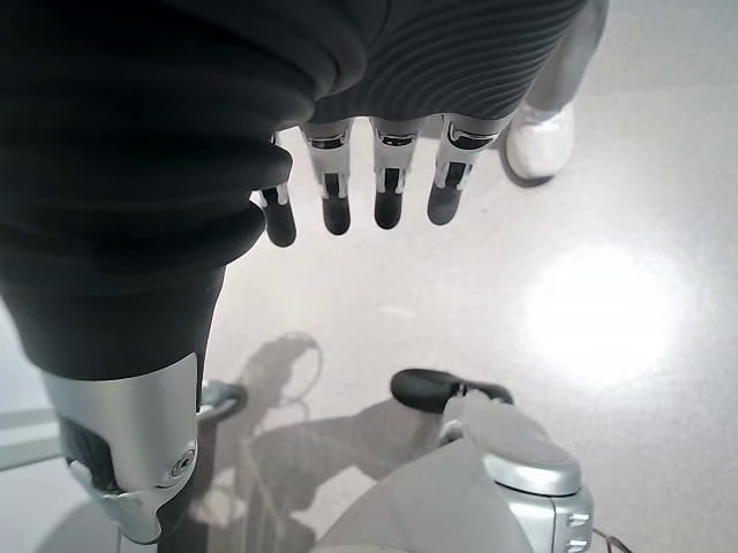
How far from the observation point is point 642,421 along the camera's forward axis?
1.608 ft

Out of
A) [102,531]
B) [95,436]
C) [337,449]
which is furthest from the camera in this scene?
[337,449]

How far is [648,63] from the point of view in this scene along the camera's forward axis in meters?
0.535

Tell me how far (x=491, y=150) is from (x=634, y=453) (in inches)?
19.17

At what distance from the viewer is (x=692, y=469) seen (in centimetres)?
47.0

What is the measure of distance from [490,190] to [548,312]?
21.1cm

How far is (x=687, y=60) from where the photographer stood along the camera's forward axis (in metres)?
0.520

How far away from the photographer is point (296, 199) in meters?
0.666

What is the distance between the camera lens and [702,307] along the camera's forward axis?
1.584 feet

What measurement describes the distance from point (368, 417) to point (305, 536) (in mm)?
224

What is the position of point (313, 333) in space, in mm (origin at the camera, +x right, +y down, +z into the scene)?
(-91, 89, 628)

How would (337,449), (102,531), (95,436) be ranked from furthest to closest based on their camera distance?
(337,449), (102,531), (95,436)

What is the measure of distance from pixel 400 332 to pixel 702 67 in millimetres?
604

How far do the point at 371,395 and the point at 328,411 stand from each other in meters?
0.083

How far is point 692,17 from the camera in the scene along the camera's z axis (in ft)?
1.729

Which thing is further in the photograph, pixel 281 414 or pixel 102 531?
pixel 281 414

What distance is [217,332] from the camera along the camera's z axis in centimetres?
67.0

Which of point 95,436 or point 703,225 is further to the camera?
point 703,225

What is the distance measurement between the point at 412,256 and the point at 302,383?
291mm

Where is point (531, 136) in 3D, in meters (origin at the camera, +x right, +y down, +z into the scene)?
(0.242, -0.215, 0.514)

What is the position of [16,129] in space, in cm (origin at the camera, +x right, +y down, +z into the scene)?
(-3.6, -1.6, 3.7)

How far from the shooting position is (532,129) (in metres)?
0.510

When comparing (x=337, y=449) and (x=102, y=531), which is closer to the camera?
(x=102, y=531)
